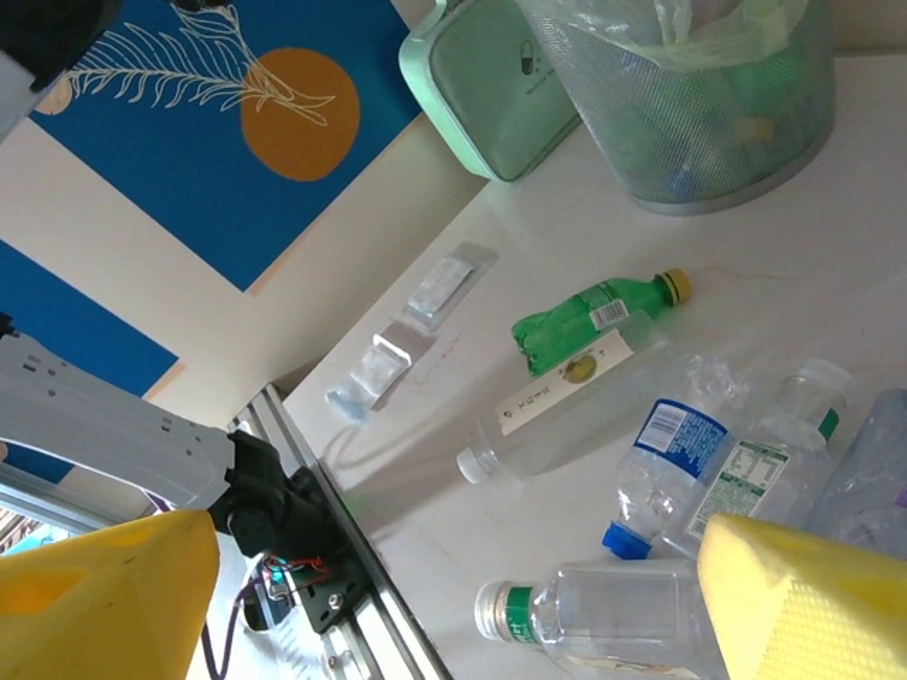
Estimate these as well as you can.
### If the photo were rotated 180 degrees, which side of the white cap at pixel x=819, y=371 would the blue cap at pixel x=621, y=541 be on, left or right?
right

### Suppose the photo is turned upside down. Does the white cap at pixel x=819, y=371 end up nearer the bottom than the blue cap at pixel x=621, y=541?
yes

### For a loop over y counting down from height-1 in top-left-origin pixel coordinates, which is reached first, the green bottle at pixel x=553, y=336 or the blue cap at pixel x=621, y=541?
the blue cap

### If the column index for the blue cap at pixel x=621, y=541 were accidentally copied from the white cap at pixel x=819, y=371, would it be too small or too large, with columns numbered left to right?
too large

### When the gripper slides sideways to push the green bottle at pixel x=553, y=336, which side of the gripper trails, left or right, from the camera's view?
left

